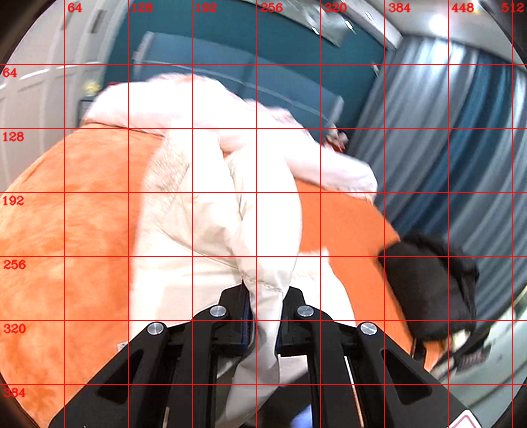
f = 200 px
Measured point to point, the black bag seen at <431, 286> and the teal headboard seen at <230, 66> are 1880 mm apart.
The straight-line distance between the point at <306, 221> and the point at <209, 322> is 631 mm.
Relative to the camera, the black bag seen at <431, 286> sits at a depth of 431 mm.
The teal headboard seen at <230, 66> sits 1306 mm from the camera.
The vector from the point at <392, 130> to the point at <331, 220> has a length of 1473 mm.
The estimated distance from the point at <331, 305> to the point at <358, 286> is 224 mm.
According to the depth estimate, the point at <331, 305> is 330 mm from the camera.
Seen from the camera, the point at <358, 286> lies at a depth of 504 mm.
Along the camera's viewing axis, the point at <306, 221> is 674 mm out.
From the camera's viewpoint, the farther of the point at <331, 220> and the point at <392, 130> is the point at <392, 130>.
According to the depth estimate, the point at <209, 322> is 65 mm from the camera.
